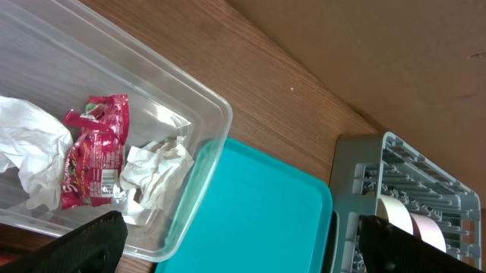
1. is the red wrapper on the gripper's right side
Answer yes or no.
No
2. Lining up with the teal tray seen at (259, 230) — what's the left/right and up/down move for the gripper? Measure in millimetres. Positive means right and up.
[26, -251]
